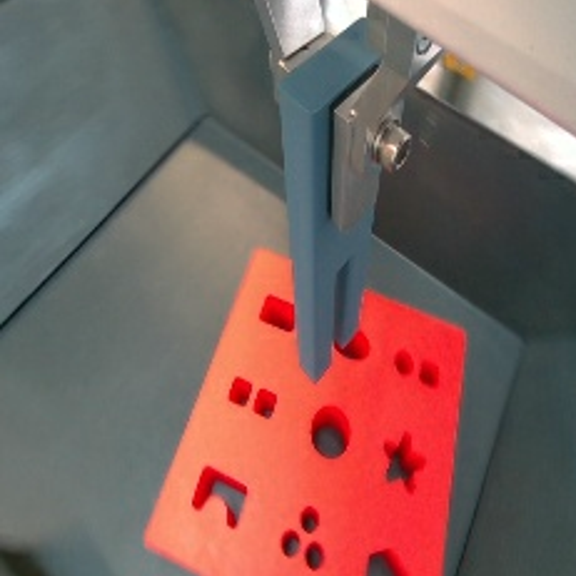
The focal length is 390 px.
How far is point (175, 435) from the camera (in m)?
0.390
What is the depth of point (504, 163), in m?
0.372
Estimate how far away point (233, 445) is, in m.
0.340
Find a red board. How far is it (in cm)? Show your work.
Pixel: (280, 472)
Endpoints: (199, 400), (450, 497)
Apparent size = √((450 − 199)² + (497 − 400)²) = 269 px
Physical size ≈ 22.9 cm
Distance from the camera = focal length × physical size ÷ apparent size = 390 × 22.9 ÷ 269 = 33.2 cm
